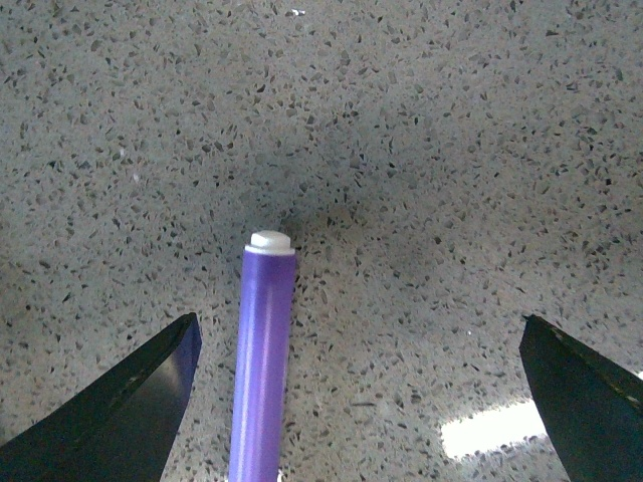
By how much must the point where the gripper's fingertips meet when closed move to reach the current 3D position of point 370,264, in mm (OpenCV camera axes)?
(7, -16, 26)

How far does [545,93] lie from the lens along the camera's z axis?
12.4 cm

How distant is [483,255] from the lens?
0.128 meters

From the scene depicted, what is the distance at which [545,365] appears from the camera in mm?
92

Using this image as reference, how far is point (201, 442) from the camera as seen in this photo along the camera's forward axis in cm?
13.2

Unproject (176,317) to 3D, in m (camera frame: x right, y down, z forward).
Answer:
(-0.046, 0.023, 0.128)

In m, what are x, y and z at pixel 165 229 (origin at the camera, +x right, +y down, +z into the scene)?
(-0.049, -0.005, 0.125)

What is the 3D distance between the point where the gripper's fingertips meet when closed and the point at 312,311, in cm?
2.9

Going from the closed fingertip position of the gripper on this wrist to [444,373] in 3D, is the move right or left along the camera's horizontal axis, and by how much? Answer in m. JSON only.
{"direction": "right", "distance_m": 0.032}

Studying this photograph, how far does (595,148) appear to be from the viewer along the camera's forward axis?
12.5 cm

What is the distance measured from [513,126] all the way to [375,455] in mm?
116

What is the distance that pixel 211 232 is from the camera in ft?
0.412

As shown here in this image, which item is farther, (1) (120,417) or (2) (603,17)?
(2) (603,17)

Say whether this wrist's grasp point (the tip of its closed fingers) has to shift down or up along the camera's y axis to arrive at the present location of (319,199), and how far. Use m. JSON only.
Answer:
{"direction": "up", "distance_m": 0.036}

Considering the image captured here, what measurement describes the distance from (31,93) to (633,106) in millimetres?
187

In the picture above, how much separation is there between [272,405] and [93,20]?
12.9 cm

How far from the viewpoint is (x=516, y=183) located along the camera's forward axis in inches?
4.97

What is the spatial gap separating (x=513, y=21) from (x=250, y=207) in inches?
3.90

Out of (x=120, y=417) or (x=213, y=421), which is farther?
(x=213, y=421)

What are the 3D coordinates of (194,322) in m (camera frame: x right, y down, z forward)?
(-0.033, 0.020, 0.103)

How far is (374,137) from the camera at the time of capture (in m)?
0.124

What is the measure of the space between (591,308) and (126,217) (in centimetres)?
15.2

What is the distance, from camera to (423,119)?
0.124 m
